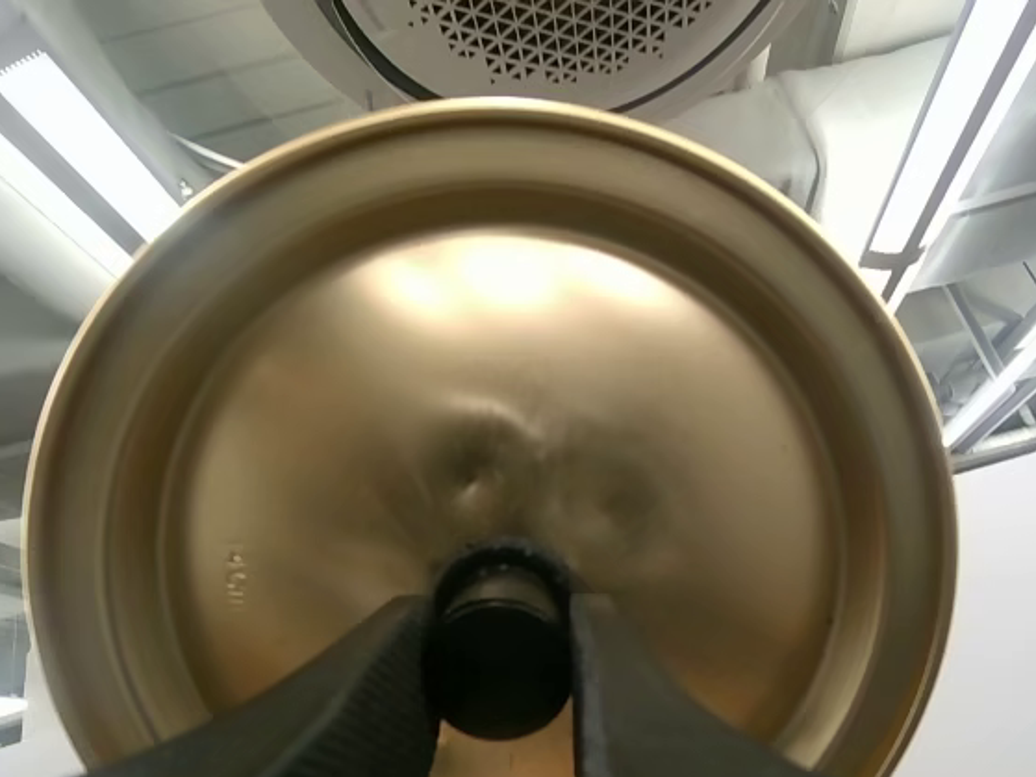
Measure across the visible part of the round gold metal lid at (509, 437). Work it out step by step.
Actual size ≈ 16.9 cm
Opposite edges: (46, 422), (942, 452)
Apparent size = √((942 − 46)² + (452 − 422)²) = 897 px
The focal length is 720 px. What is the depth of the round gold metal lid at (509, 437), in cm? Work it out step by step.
Distance = focal length × actual size / apparent size = 720 × 16.9 / 897 = 13.6 cm
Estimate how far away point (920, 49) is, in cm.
233.1
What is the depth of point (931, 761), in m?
0.473
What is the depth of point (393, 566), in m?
0.144
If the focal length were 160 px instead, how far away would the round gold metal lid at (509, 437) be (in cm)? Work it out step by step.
Distance = focal length × actual size / apparent size = 160 × 16.9 / 897 = 3.0 cm
